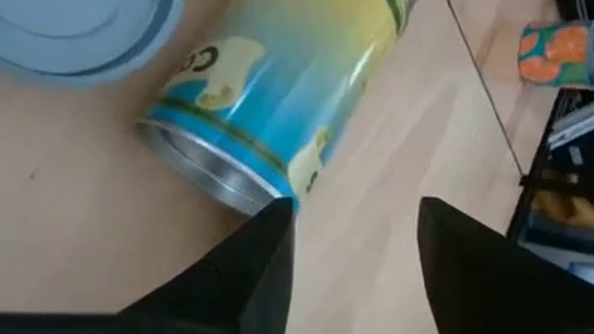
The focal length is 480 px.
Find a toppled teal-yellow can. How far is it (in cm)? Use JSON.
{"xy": [275, 68], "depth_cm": 15.8}
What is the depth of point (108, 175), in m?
0.18
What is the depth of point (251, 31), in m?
0.16
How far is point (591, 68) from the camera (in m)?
0.42
